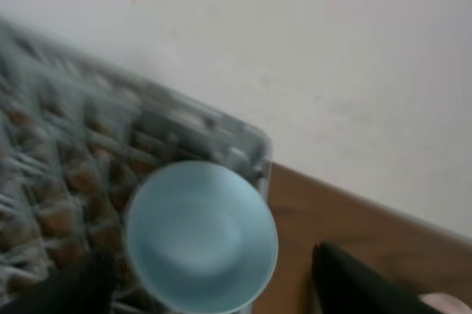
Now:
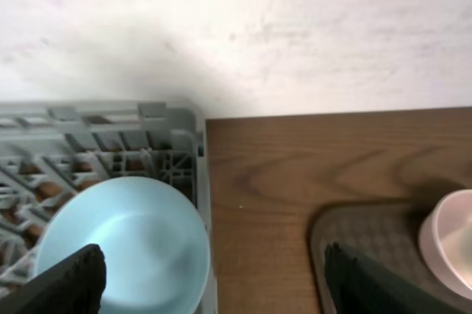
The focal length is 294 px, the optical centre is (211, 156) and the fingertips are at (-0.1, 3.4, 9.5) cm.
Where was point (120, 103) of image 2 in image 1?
[208, 106]
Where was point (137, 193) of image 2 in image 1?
[219, 185]
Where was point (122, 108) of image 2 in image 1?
[209, 112]
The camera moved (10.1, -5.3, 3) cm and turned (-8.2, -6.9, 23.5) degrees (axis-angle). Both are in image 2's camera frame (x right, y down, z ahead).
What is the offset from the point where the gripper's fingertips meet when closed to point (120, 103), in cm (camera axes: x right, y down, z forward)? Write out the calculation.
In image 1: (208, 106)
Lens distortion: small
With the camera's turn undone = (208, 106) rotated by (8.2, 6.9, -23.5) degrees = (214, 61)
Disparity in x = 214 − 120 = 94 px
Pixels from centre = 214 − 211 = 3 px
Depth = (focal length × move right − pixels from centre × move ahead) ÷ disparity = (294 × 10.1 − 3 × 3) ÷ 94 = (2969.4 − 9) ÷ 94 = 2960.4 ÷ 94 = 31.5 cm
Right of the camera = (x − centre x) × depth ÷ focal length = (120 − 211) × 31.5 ÷ 294 = -9.8 cm
Down from the camera = (y − centre y) × depth ÷ focal length = (103 − 156) × 31.5 ÷ 294 = -5.7 cm
Offset = (right, down, depth) − fingertips = (-9.8, -5.7, 31.5) − (-0.1, 3.4, 9.5) = (-9.7, -9.1, 22.0) cm
Between the fingers? no
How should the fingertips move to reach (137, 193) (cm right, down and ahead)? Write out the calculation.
In image 1: (219, 185)
Lens distortion: small
With the camera's turn undone = (219, 185) rotated by (8.2, 6.9, -23.5) degrees = (256, 131)
Disparity in x = 256 − 137 = 119 px
Pixels from centre = 256 − 211 = 45 px
Depth = (focal length × move right − pixels from centre × move ahead) ÷ disparity = (294 × 10.1 − 45 × 3) ÷ 119 = (2969.4 − 135) ÷ 119 = 2834.4 ÷ 119 = 23.8 cm
Right of the camera = (x − centre x) × depth ÷ focal length = (137 − 211) × 23.8 ÷ 294 = -6.0 cm
Down from the camera = (y − centre y) × depth ÷ focal length = (193 − 156) × 23.8 ÷ 294 = 3.0 cm
Offset = (right, down, depth) − fingertips = (-6.0, 3.0, 23.8) − (-0.1, 3.4, 9.5) = (-5.9, -0.4, 14.3) cm
Between the fingers? no
